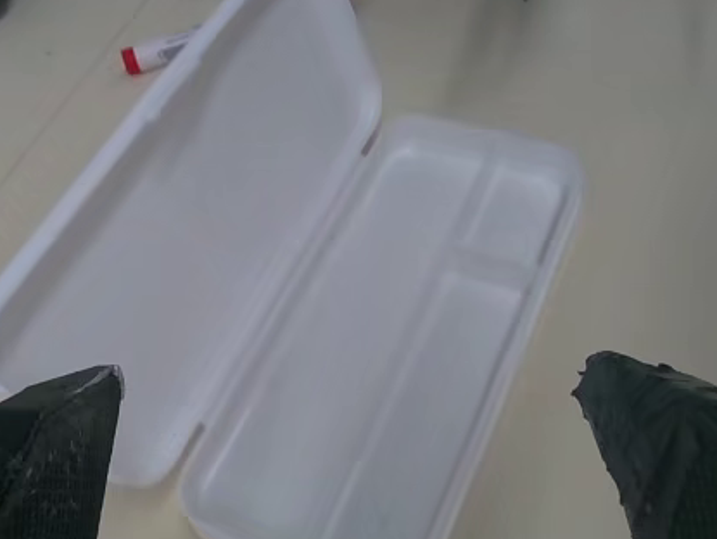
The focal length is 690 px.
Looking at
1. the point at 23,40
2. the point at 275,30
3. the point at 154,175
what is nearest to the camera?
the point at 154,175

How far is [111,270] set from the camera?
7.87 inches

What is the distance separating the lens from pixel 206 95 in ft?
0.734

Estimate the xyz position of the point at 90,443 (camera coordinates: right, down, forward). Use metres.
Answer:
(-0.035, 0.023, 0.084)

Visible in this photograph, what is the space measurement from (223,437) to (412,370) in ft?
0.239

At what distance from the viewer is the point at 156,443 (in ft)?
0.723

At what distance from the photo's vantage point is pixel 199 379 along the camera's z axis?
236 millimetres

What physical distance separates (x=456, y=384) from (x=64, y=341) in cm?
13.4

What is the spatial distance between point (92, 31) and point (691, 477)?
423 millimetres

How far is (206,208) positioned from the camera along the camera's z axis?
9.13 inches

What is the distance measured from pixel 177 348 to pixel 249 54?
104mm

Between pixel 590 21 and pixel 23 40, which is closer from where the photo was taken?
pixel 590 21

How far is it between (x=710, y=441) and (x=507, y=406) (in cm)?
17.0

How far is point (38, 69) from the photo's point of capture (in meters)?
0.396

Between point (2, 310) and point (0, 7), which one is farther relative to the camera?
point (0, 7)

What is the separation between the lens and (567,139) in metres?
0.307

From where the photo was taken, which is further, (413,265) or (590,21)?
(590,21)

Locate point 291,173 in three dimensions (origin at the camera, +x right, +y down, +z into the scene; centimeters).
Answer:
(-2.7, -3.7, 26.8)

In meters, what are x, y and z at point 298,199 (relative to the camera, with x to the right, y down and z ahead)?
(-0.025, -0.028, 0.274)

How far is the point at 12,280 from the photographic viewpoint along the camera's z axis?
0.171m

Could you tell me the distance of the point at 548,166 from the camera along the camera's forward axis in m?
0.293

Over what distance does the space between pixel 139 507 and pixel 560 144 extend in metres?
0.227

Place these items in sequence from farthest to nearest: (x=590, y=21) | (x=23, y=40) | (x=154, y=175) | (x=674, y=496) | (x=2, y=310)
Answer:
(x=23, y=40) > (x=590, y=21) > (x=154, y=175) > (x=2, y=310) > (x=674, y=496)
